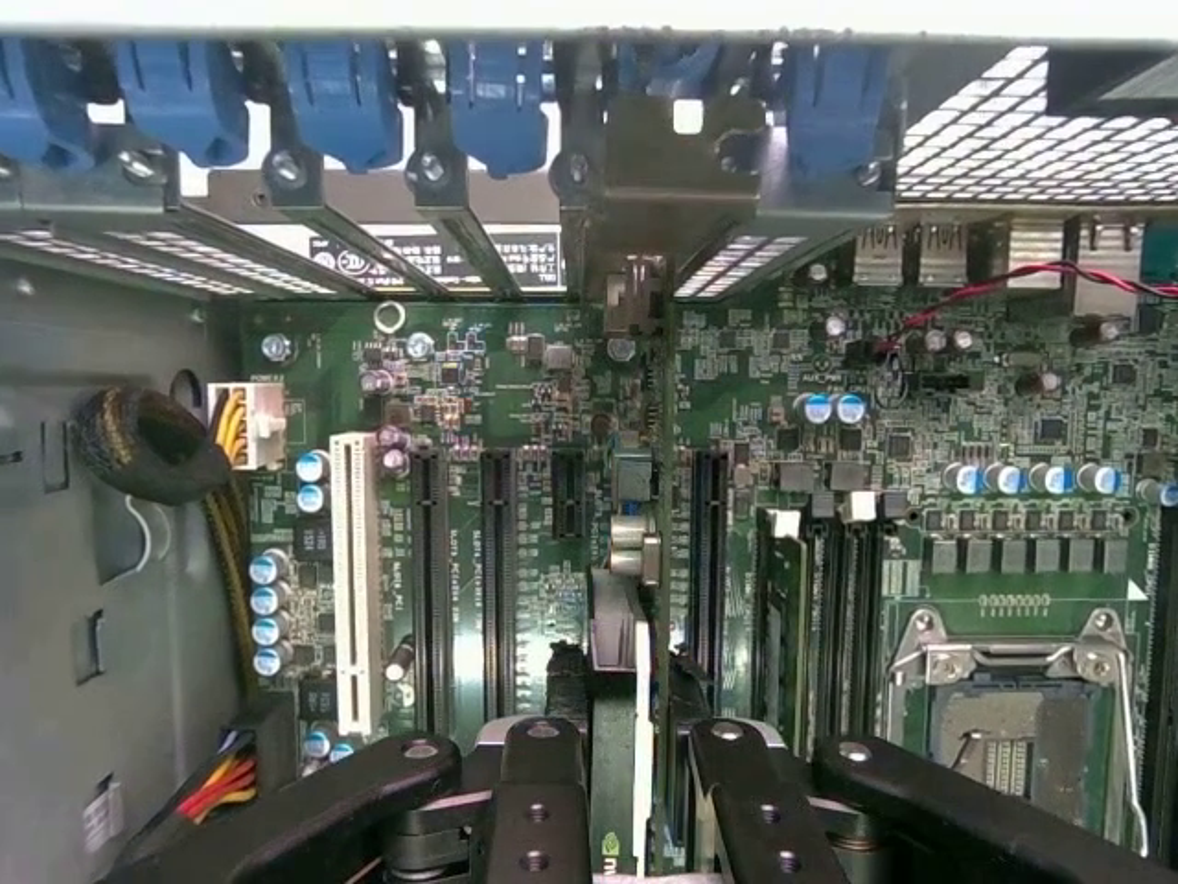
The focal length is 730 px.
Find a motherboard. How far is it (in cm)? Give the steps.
Position in the image: (910, 557)
Edge pixels: (253, 492), (1155, 572)
Apparent size = √((1155 - 253)² + (572 - 492)²) = 906 px
Actual size ≈ 27.3 cm
Depth = focal length × actual size / apparent size = 730 × 27.3 / 906 = 22.0 cm
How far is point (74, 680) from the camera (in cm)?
15.2
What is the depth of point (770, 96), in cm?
9.4
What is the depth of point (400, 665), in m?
0.21
